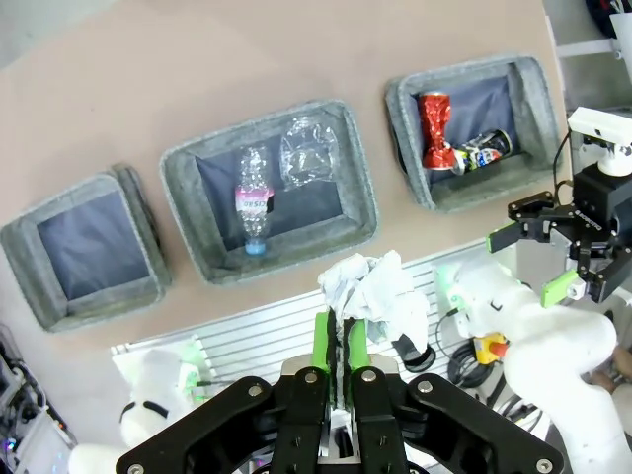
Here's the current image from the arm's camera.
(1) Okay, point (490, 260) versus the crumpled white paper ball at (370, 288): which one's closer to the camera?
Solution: the crumpled white paper ball at (370, 288)
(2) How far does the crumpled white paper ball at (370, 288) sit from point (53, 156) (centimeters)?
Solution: 62.3cm
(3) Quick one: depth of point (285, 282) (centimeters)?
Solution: 62.7cm
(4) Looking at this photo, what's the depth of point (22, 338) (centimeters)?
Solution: 150.3cm
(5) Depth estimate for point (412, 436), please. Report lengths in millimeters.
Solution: 101mm
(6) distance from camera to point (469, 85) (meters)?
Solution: 0.553m
